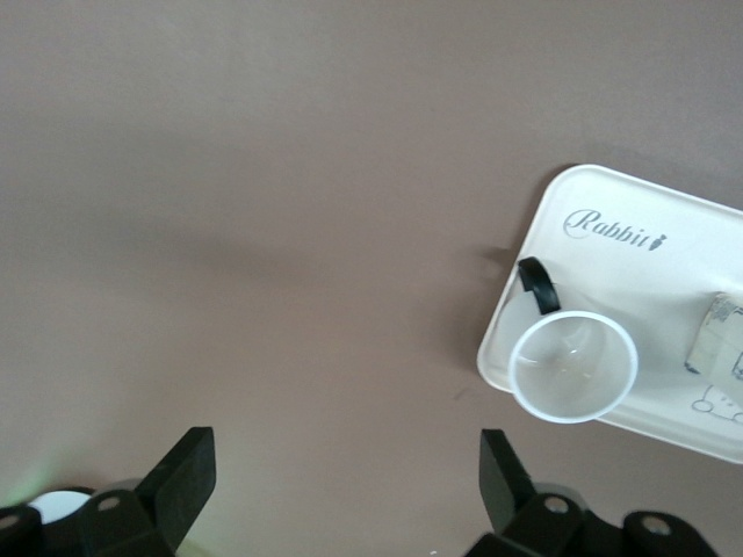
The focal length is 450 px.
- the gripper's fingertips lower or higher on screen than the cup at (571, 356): lower
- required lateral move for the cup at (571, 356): right
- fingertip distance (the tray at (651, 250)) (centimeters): 35.2
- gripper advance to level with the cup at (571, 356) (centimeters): 26.0
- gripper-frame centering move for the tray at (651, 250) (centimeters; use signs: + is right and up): (25.2, 7.1)
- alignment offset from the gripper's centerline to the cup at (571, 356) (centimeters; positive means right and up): (19.6, -3.0)
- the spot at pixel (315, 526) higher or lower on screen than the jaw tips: lower
